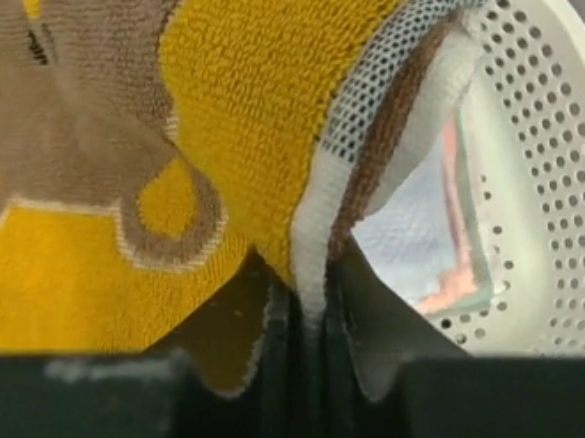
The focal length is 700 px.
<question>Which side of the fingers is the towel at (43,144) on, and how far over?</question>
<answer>I'd say 7.4 cm left.</answer>
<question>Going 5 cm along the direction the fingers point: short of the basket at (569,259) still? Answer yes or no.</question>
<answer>Yes.</answer>
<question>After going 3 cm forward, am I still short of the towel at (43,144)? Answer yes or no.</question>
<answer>Yes.</answer>
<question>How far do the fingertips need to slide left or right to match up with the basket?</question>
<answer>Maybe 14.5 cm right.</answer>
